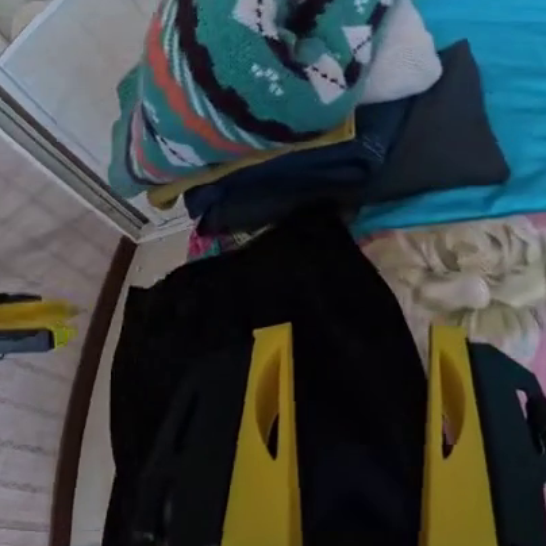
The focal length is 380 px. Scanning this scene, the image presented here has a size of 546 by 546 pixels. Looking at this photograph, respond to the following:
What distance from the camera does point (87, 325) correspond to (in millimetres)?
1714

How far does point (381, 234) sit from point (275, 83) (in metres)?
0.208

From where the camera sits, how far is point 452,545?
4.9 centimetres

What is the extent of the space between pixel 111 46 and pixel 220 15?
1.112m

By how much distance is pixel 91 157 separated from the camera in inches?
60.80

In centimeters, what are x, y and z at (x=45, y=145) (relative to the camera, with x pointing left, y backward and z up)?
(98.5, -147.6, 55.4)

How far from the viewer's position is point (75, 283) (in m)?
1.681

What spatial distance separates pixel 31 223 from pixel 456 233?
168.1 centimetres

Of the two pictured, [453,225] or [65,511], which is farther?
[65,511]

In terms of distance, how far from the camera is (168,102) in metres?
0.312

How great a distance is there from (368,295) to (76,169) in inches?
67.08

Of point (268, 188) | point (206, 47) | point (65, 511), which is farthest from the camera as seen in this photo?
point (65, 511)

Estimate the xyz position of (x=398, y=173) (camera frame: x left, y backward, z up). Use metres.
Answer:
(-0.137, -0.411, 0.116)

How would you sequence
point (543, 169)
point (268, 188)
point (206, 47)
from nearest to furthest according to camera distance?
point (206, 47) < point (543, 169) < point (268, 188)

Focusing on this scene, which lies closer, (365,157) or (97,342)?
(365,157)

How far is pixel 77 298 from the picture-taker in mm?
1681

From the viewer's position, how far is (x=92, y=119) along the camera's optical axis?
53.69 inches

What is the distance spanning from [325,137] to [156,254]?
1658mm

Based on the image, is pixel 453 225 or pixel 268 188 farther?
pixel 268 188

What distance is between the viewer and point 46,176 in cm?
155.1

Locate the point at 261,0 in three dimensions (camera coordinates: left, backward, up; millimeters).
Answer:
(18, -244, 197)

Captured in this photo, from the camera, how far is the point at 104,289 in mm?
1820

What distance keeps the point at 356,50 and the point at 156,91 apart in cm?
17.6
